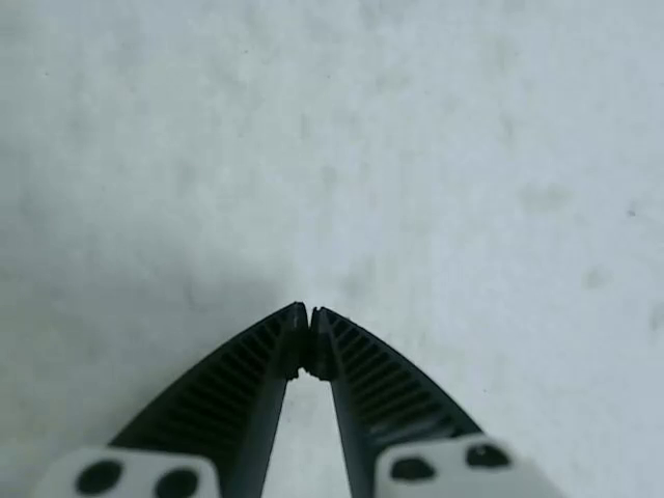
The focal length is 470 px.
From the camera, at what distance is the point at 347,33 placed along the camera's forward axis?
0.172 meters

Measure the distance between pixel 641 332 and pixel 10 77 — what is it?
263 mm

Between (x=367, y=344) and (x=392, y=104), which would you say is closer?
(x=367, y=344)

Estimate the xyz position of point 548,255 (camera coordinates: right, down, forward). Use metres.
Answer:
(0.086, 0.003, 0.198)

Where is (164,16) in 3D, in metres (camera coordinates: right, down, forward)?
(-0.059, -0.077, 0.155)

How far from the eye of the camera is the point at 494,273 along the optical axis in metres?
0.190

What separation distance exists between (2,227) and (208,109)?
7.3cm

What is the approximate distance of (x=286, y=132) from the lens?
167mm

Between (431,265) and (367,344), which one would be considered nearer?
(367,344)

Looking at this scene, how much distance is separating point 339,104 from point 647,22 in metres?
0.154

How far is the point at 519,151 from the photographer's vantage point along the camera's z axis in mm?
193

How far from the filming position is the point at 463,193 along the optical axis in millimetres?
186

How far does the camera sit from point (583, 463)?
0.203m

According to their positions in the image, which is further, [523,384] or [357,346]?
[523,384]

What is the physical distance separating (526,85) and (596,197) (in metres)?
0.058

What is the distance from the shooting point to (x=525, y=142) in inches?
7.63

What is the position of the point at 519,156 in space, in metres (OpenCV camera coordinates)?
(0.072, -0.038, 0.193)

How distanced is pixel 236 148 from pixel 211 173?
0.040ft

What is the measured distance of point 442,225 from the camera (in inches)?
7.20

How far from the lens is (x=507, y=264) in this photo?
0.192m

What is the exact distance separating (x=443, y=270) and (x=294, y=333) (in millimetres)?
84
